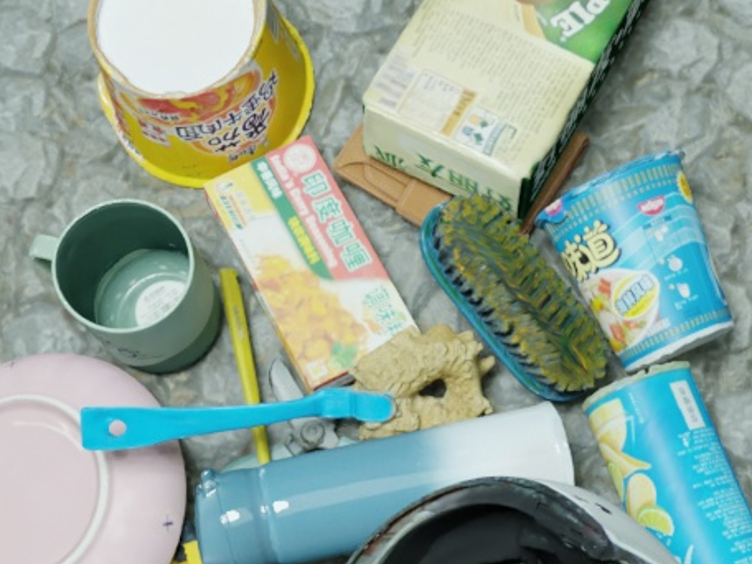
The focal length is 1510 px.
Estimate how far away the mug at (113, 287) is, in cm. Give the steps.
Opposite edges: (89, 208), (189, 367)
Real size across the line of sight: about 11.5 cm
Size in pixels = sqrt((189 - 89)^2 + (367 - 208)^2) = 188 px
Distance from the camera = focal length * real size / size in pixels = 1510 * 11.5 / 188 = 92.4 cm
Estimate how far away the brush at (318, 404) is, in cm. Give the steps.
Opposite edges: (81, 446), (478, 367)
Real size across the line of sight: about 23.8 cm
Size in pixels = sqrt((478 - 81)^2 + (446 - 367)^2) = 405 px
Distance from the camera = focal length * real size / size in pixels = 1510 * 23.8 / 405 = 88.7 cm
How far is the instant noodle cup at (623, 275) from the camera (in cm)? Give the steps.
Opposite edges: (601, 174), (689, 349)
Real size across the line of sight: about 11.8 cm
Size in pixels = sqrt((689 - 601)^2 + (349 - 174)^2) = 196 px
Distance from the camera = focal length * real size / size in pixels = 1510 * 11.8 / 196 = 90.9 cm
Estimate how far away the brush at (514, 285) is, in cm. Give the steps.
Opposite edges: (439, 205), (591, 391)
Real size across the line of sight: about 14.5 cm
Size in pixels = sqrt((591 - 439)^2 + (391 - 205)^2) = 240 px
Distance from the camera = focal length * real size / size in pixels = 1510 * 14.5 / 240 = 91.2 cm
